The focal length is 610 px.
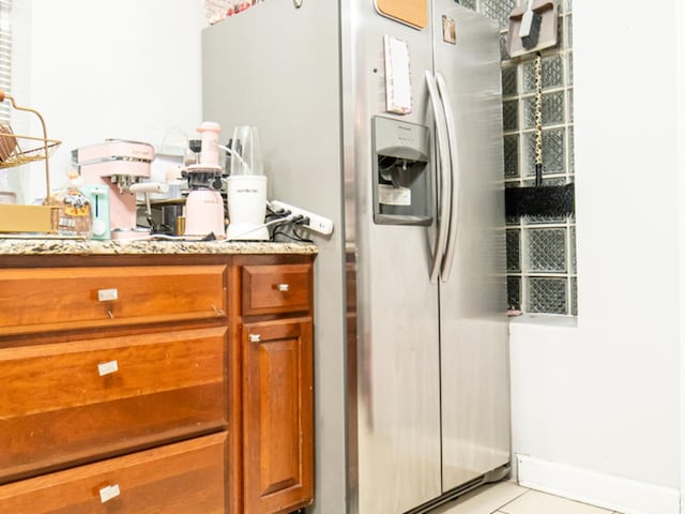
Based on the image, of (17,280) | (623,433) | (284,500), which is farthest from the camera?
(623,433)

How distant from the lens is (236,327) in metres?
1.62

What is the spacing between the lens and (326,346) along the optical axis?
181 cm

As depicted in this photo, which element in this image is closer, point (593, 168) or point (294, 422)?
point (294, 422)

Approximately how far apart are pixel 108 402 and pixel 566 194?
174cm

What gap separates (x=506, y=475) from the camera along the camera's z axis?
2291 mm

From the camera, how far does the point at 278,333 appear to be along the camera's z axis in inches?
67.6

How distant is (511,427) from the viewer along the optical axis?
2297mm

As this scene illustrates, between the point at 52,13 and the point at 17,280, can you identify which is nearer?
the point at 17,280

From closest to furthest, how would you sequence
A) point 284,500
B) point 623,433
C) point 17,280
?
point 17,280 < point 284,500 < point 623,433

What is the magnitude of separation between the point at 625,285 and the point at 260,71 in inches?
54.7

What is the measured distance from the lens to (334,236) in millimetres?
1780

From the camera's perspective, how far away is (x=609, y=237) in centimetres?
205

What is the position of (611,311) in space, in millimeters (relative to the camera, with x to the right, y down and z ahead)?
(896, 180, 2039)

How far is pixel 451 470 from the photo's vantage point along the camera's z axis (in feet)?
6.61

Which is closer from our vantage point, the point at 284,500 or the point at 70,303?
the point at 70,303

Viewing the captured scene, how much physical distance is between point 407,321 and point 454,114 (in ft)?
2.42

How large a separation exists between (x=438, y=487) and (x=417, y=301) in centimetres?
61

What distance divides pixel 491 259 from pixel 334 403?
2.71ft

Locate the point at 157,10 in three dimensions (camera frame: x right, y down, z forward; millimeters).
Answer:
(-664, -887, 2201)

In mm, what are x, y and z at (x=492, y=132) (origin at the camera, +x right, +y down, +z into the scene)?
(555, -460, 2260)

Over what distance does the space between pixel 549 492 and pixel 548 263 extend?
836mm

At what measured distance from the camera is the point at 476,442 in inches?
83.0
